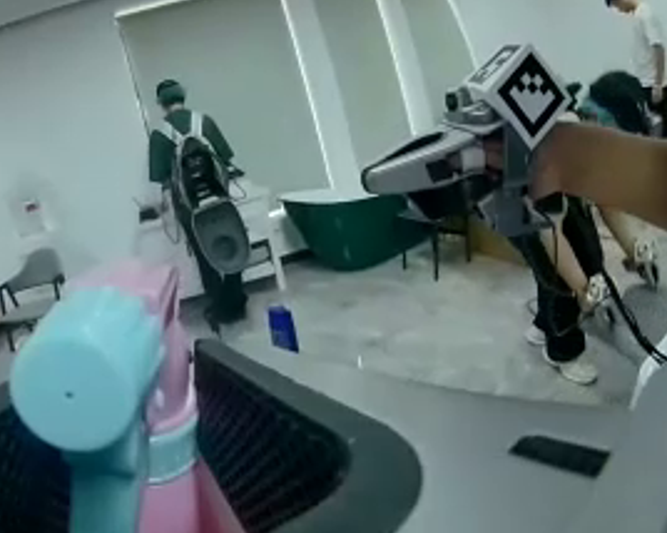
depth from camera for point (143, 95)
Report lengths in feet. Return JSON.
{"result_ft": 9.2}

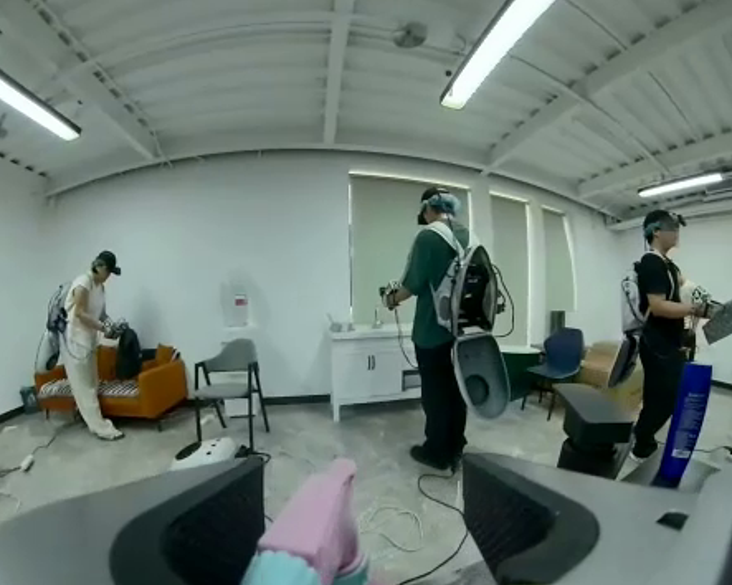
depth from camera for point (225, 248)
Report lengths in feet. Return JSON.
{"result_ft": 8.7}

